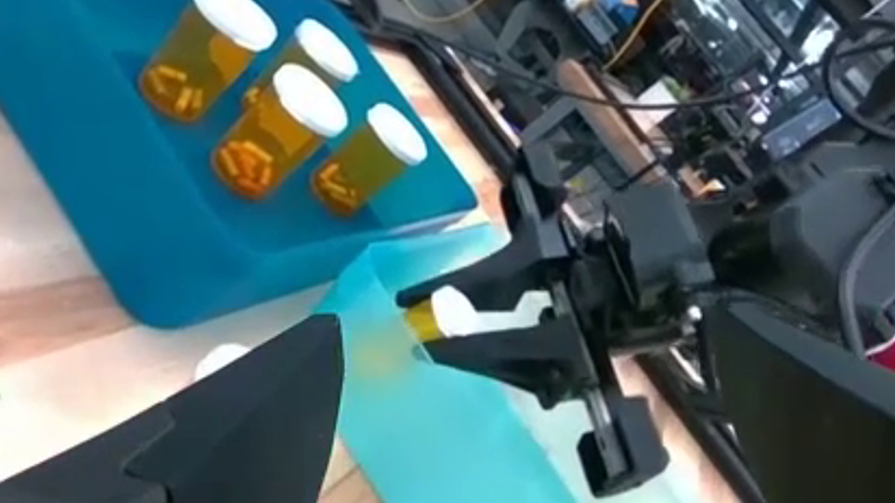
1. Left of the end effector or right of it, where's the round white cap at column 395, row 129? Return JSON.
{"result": "left"}
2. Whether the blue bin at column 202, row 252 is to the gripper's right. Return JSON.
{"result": false}
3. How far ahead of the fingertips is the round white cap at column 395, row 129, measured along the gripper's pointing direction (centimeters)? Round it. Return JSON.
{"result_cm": 35}
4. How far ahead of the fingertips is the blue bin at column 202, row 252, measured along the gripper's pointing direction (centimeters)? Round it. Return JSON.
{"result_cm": 15}
